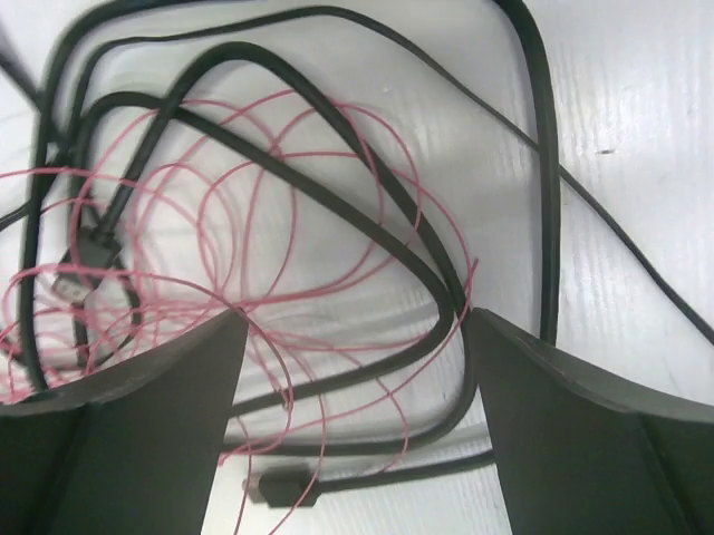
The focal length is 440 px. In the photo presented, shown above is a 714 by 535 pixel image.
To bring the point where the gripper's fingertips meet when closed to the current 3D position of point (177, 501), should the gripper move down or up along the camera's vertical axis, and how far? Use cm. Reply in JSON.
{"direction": "down", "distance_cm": 3.4}

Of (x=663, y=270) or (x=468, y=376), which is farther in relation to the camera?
(x=468, y=376)

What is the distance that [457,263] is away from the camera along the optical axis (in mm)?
180

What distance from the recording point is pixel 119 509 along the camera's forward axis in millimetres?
76

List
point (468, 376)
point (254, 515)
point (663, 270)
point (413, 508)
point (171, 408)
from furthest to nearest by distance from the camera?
point (254, 515) → point (413, 508) → point (468, 376) → point (663, 270) → point (171, 408)

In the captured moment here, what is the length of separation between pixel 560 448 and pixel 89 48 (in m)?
0.235

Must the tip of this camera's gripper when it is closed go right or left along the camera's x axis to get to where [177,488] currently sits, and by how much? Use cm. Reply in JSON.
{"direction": "left", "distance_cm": 3.9}

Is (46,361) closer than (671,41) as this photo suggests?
No

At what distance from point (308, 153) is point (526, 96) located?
86 millimetres

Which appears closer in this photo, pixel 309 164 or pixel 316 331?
pixel 309 164

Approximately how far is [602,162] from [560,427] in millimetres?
113

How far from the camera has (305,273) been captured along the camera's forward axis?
19.9cm

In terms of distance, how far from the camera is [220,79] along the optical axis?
0.182 meters

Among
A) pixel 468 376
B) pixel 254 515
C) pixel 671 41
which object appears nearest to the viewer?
pixel 671 41

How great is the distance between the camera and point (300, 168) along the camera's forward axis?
184mm

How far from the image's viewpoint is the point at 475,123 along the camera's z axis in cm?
16.4

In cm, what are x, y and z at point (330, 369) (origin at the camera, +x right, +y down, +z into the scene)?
(-1.3, 4.6, 20.9)

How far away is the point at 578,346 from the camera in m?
0.180

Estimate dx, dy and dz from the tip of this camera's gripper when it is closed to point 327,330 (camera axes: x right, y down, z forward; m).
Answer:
(-0.013, 0.009, 0.054)

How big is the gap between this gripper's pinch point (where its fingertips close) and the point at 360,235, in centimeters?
5.1

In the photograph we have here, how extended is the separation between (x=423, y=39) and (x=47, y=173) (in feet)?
0.610

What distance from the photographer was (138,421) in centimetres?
8.1

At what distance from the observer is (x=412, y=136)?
17.1 cm

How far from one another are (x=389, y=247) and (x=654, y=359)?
0.380 feet

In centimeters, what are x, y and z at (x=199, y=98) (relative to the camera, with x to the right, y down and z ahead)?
(-6.9, -7.5, 18.6)

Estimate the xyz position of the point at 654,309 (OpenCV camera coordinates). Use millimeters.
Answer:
(116, 14, 168)
